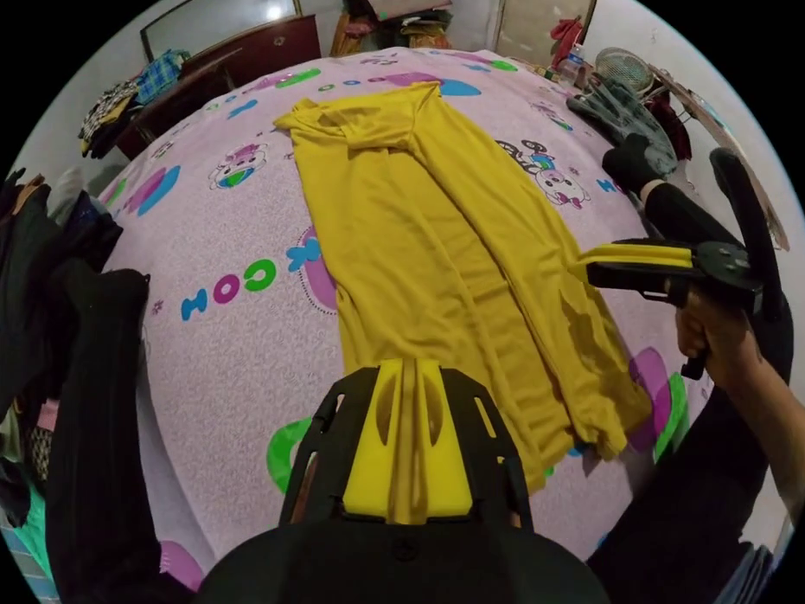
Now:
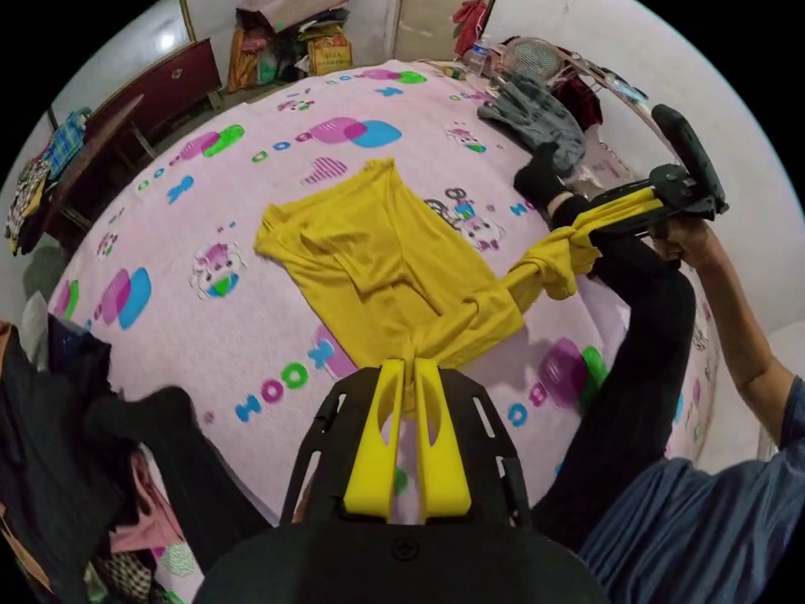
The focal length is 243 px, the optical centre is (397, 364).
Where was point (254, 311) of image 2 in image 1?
[252, 201]
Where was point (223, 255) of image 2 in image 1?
[250, 153]
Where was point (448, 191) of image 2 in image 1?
[525, 142]
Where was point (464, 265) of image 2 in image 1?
[535, 205]
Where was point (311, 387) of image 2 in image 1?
[274, 293]
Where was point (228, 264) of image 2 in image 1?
[251, 160]
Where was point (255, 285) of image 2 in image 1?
[265, 178]
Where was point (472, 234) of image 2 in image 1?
[550, 183]
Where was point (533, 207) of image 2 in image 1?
[623, 191]
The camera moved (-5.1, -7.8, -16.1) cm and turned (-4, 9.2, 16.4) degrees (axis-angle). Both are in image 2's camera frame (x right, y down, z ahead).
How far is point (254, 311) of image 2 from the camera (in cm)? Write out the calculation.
Match in image 1: (252, 201)
Lens distortion: too large to triangulate
Estimated depth ≈ 35.6 cm
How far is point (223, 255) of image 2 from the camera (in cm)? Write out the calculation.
Match in image 1: (250, 153)
Lens distortion: too large to triangulate
Estimated depth ≈ 35.5 cm
